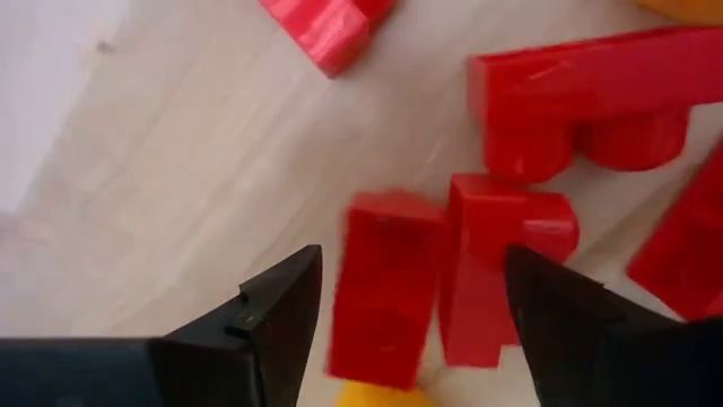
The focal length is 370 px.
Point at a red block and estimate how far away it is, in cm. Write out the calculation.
Pixel: (398, 250)
Edge pixels: (339, 281), (435, 295)
Size in the image = √((435 − 339)² + (295 − 281)²) = 97 px
Actual size ≈ 3.3 cm
Depth = focal length × actual size ÷ size in the image = 370 × 3.3 ÷ 97 = 12.6 cm
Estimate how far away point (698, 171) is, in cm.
13.3
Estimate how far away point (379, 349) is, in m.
0.132
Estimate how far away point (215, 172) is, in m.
0.151
